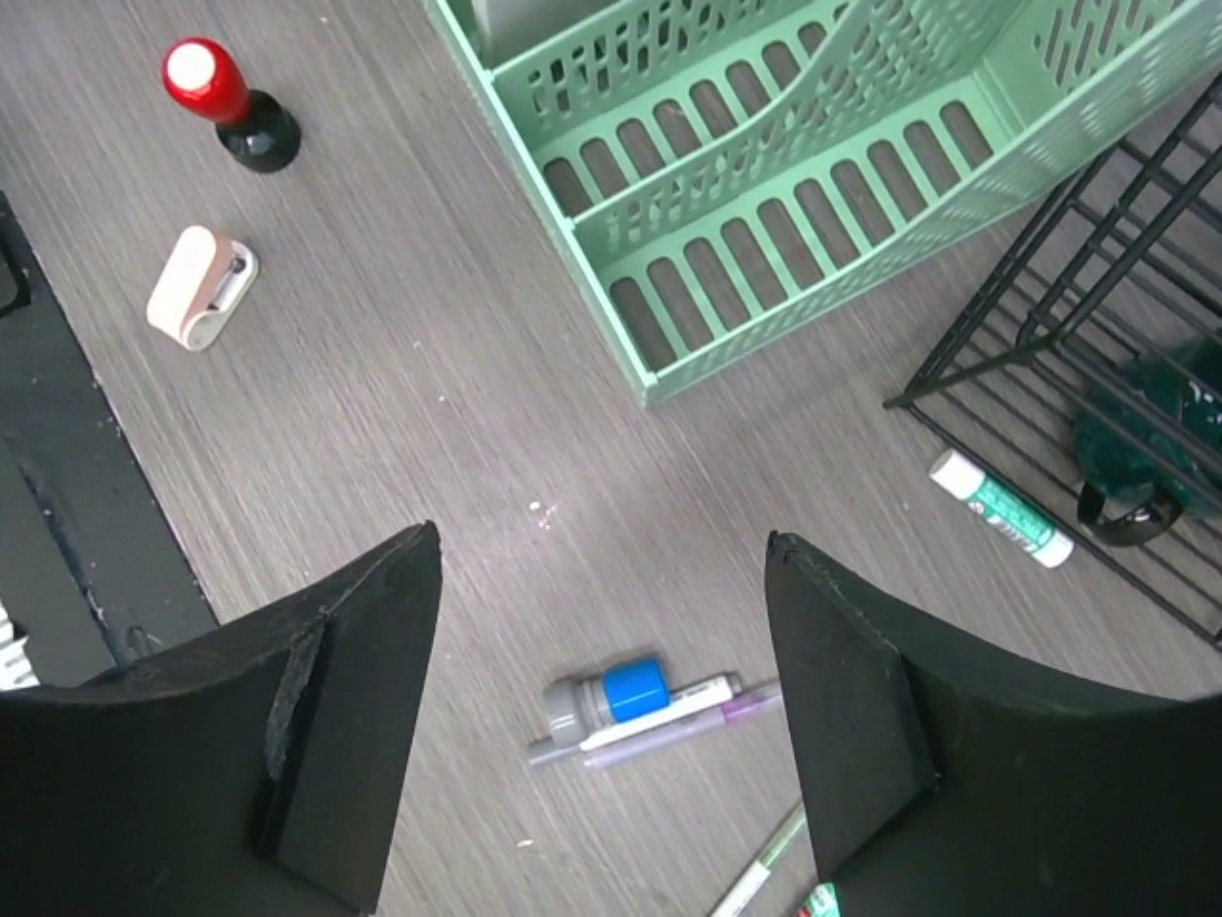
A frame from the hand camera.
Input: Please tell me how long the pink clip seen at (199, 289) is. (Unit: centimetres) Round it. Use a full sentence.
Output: The object referred to as the pink clip seen at (199, 289) is roughly 6 centimetres long.
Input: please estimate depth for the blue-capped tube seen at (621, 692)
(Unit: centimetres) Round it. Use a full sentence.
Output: The blue-capped tube seen at (621, 692) lies at roughly 38 centimetres from the camera.
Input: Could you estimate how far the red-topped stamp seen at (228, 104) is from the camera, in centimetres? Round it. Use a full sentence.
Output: From the lens, the red-topped stamp seen at (228, 104) is about 37 centimetres away.
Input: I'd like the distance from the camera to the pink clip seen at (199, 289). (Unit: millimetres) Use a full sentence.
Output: From where the picture was taken, the pink clip seen at (199, 289) is about 396 millimetres away.
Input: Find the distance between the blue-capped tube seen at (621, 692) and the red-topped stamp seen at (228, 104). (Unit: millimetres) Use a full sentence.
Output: Between the blue-capped tube seen at (621, 692) and the red-topped stamp seen at (228, 104), the distance is 358 millimetres.
